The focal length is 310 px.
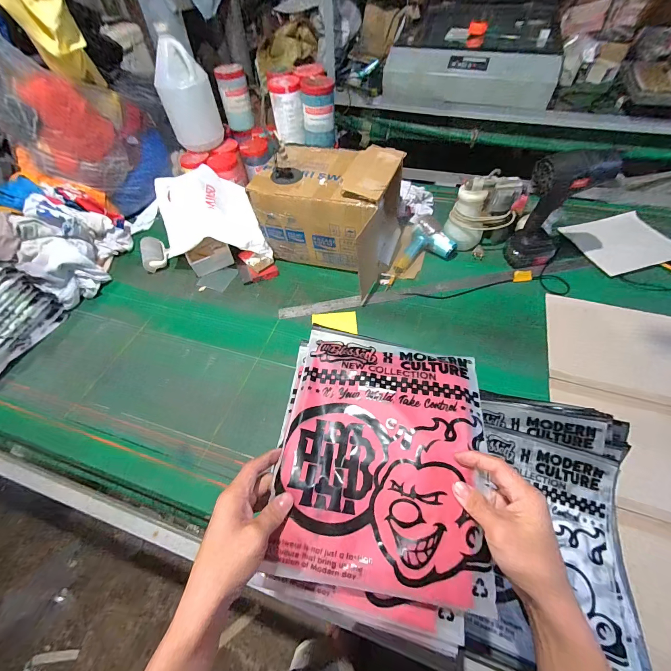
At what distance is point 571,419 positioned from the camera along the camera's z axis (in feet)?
1.738

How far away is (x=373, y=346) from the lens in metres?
0.477

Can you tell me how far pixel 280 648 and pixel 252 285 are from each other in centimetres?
129.8

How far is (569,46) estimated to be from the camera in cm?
165.2

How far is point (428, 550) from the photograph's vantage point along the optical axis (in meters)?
0.322

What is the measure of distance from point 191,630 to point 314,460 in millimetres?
175

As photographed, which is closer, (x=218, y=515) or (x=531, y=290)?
(x=218, y=515)

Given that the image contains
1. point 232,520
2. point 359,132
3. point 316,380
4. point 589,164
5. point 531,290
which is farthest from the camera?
point 359,132

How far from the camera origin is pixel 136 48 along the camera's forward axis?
5.474 ft

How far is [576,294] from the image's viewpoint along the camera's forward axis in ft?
2.669

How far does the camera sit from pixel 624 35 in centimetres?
158.5

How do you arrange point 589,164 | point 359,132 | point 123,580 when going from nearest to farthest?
point 589,164 < point 123,580 < point 359,132

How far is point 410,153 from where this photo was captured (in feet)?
5.756

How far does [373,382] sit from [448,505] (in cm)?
16.1

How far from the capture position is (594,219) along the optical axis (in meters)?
0.951

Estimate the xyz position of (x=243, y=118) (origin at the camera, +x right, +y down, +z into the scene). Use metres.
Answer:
(-0.332, -0.785, 1.132)

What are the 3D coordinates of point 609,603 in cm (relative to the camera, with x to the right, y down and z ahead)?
(39.3, 38.5, 45.0)

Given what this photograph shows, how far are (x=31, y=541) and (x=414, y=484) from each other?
2013mm

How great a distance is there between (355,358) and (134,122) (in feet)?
3.997

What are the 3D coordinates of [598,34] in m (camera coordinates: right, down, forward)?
(1.351, -1.545, 1.609)

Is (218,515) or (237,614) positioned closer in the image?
(218,515)

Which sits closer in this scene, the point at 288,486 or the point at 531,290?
the point at 288,486

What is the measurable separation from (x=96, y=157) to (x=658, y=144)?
2.164 metres
